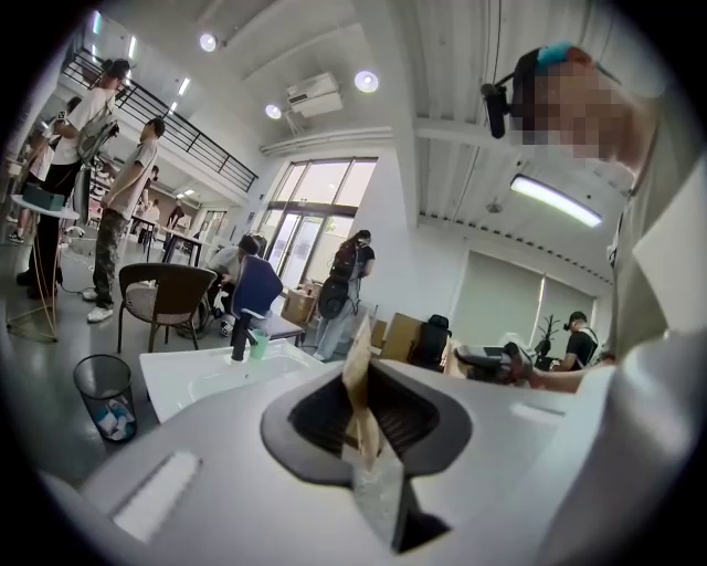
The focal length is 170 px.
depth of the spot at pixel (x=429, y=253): 2.95m
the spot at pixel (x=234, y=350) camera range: 0.46m
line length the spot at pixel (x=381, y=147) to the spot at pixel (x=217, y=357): 5.20m
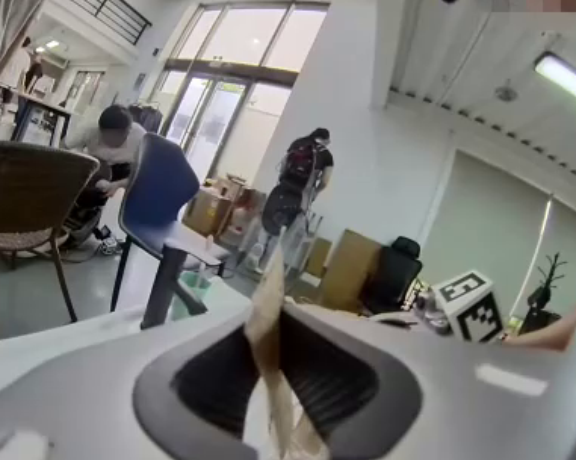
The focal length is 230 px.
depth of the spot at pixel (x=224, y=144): 3.53m
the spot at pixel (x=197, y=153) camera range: 3.75m
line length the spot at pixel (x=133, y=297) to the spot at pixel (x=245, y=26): 4.97m
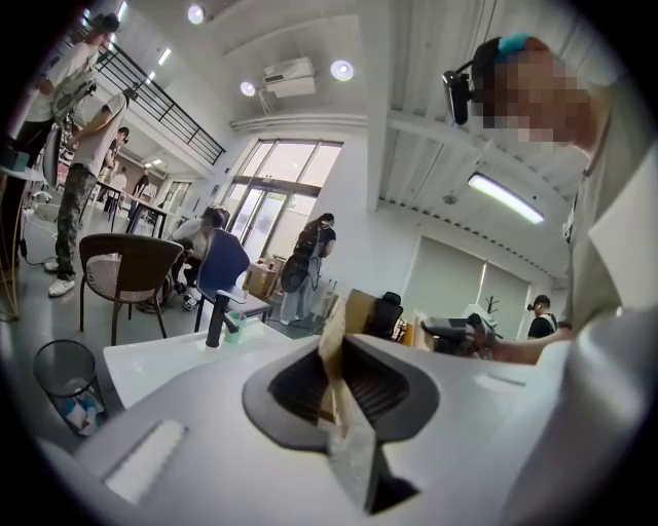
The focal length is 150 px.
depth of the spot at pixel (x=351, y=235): 3.16m
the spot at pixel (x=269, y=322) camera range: 1.77m
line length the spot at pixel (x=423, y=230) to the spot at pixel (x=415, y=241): 0.31m
